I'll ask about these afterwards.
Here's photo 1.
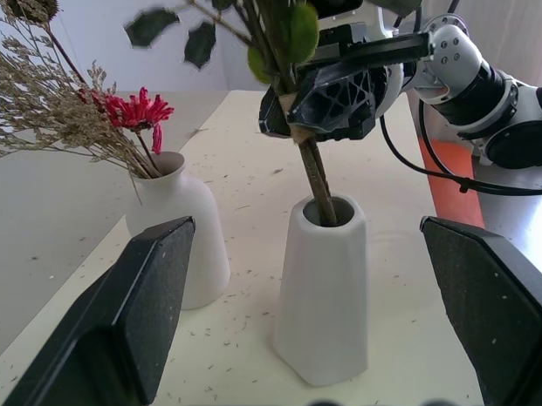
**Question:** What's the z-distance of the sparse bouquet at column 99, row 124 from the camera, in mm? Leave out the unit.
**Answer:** 204

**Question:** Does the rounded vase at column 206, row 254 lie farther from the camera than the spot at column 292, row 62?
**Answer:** Yes

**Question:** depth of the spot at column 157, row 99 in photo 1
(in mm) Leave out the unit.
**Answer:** 240

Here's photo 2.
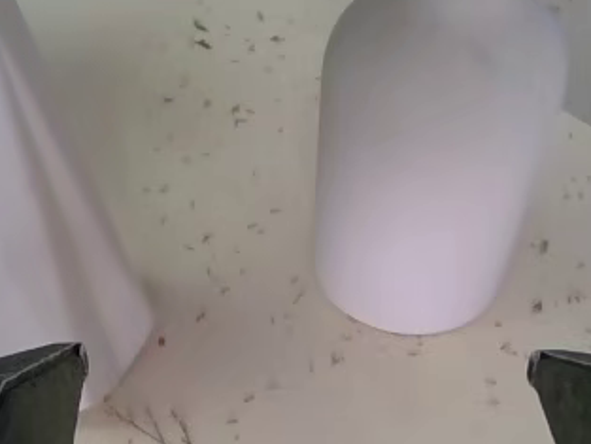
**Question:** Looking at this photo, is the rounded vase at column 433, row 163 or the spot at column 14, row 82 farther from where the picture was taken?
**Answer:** rounded vase at column 433, row 163

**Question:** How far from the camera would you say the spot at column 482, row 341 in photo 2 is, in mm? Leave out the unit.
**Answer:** 295

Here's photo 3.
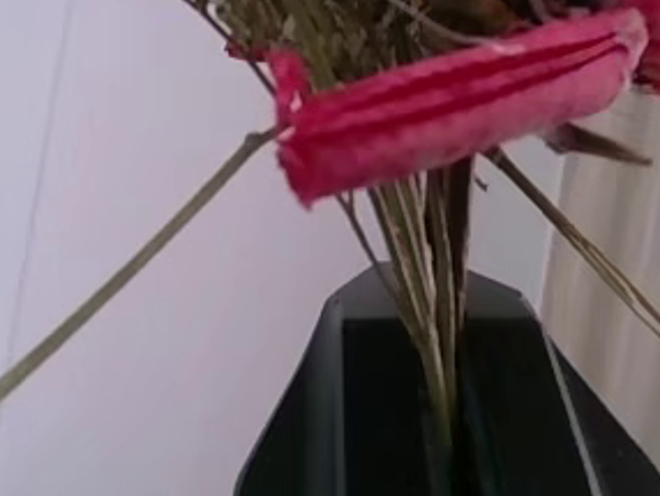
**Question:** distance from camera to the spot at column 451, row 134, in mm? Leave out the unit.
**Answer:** 65

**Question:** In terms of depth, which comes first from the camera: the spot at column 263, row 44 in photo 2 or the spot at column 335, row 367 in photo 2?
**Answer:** spot at column 335, row 367 in photo 2

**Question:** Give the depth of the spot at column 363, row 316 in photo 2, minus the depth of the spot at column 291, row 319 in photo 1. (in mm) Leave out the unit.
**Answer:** 59

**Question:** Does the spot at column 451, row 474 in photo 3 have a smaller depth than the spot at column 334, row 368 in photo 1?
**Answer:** Yes

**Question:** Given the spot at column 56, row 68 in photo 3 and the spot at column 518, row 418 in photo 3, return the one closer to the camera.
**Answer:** spot at column 518, row 418 in photo 3

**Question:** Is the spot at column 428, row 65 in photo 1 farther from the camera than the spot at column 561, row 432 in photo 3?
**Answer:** Yes

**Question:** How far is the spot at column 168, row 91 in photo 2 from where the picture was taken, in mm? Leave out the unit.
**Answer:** 413

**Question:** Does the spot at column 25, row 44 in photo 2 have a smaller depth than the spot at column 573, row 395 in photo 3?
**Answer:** No

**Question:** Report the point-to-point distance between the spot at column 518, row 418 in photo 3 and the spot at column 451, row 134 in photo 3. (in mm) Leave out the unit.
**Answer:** 21

